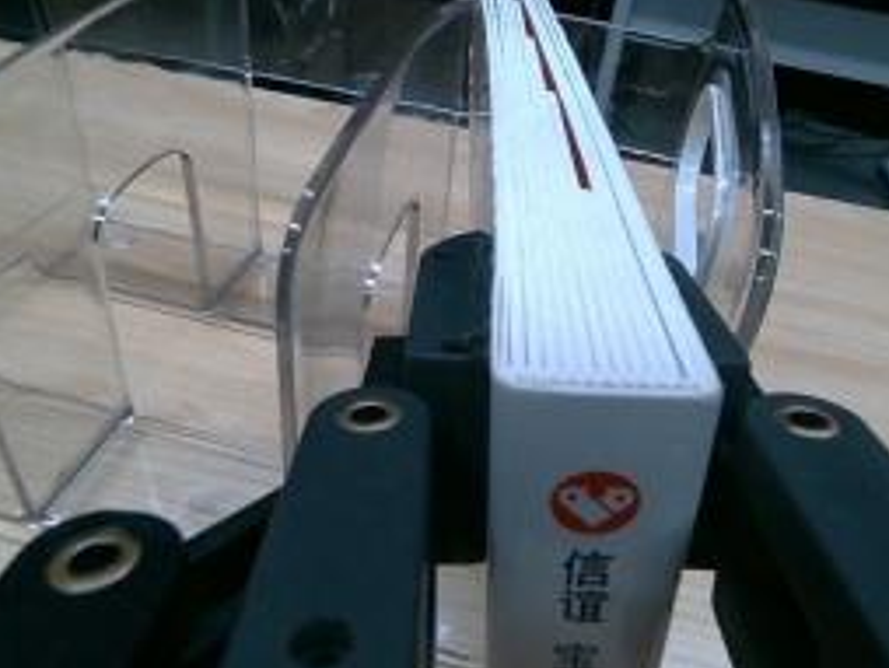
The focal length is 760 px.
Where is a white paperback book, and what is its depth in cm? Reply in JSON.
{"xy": [603, 407], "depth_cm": 6.6}
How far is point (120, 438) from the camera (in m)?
0.24
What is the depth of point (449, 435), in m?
0.08
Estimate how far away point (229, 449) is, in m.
0.24
